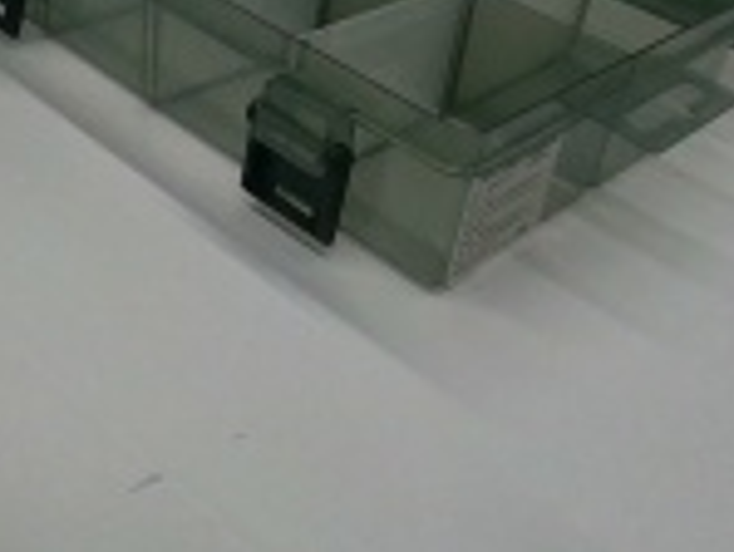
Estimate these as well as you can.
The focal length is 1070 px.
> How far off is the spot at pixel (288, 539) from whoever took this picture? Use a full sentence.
The z-distance from the camera to the spot at pixel (288, 539) is 18 centimetres.
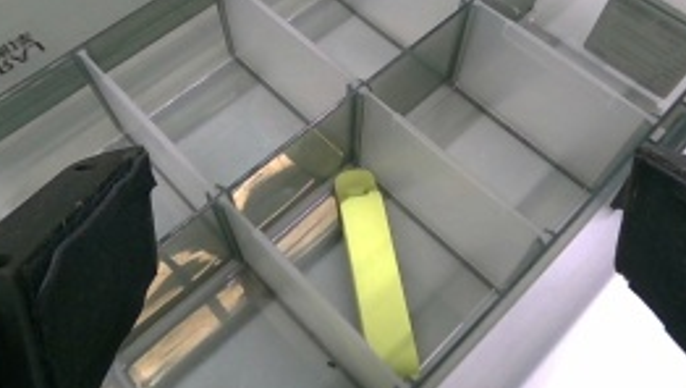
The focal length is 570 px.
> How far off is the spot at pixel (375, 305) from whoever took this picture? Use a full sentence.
The z-distance from the camera to the spot at pixel (375, 305) is 16 centimetres.
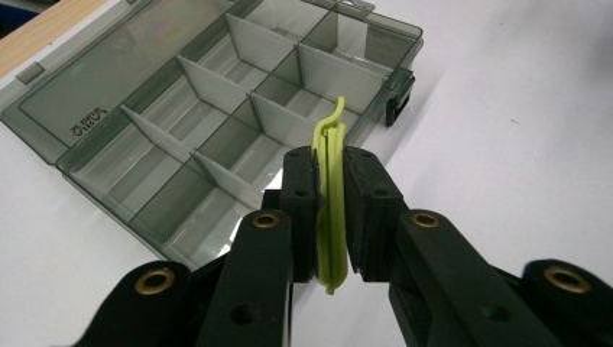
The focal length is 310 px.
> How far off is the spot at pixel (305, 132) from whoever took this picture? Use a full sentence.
The z-distance from the camera to the spot at pixel (305, 132) is 18 centimetres.
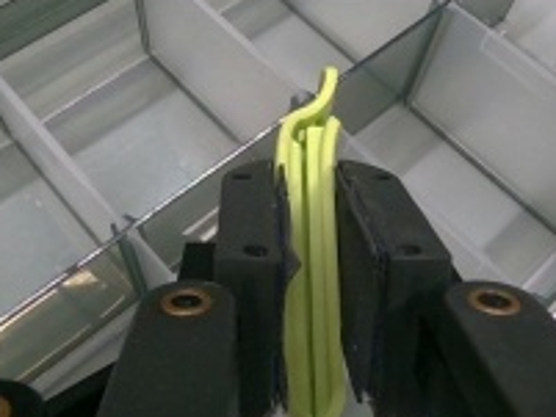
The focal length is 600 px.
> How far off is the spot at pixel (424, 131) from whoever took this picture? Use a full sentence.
The z-distance from the camera to the spot at pixel (424, 131) is 18 centimetres.
